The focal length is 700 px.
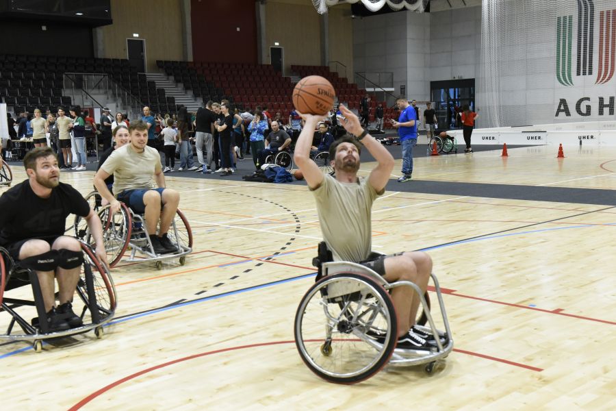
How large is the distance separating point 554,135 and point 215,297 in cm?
1960

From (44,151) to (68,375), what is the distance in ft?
4.33

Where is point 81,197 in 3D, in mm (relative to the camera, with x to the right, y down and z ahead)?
(-1333, -46, 4133)

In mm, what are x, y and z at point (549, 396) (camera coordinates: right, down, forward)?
(983, 774, 2857)

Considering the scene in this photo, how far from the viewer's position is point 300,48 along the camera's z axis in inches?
1271

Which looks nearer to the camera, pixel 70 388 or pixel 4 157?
pixel 70 388

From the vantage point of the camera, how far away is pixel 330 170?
12727mm

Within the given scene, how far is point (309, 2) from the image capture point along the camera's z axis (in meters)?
32.4

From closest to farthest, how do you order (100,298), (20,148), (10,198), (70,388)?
(70,388) < (10,198) < (100,298) < (20,148)

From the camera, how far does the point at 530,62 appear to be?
88.2 feet

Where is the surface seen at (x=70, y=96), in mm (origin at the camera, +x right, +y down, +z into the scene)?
(-7581, -3458, 22422)

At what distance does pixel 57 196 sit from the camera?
4016 millimetres

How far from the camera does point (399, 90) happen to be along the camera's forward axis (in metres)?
32.4

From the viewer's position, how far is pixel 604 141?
20719 millimetres

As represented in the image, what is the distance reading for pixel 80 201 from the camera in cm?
413

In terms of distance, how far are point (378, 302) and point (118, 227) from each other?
4.04 metres

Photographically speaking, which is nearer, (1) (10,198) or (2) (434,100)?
(1) (10,198)

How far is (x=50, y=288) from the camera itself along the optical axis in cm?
382

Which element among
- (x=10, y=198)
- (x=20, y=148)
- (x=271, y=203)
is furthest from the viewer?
(x=20, y=148)

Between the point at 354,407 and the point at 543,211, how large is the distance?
5.94 metres

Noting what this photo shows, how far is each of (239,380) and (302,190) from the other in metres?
8.04

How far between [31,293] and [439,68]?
29327 mm

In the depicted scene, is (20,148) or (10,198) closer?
(10,198)
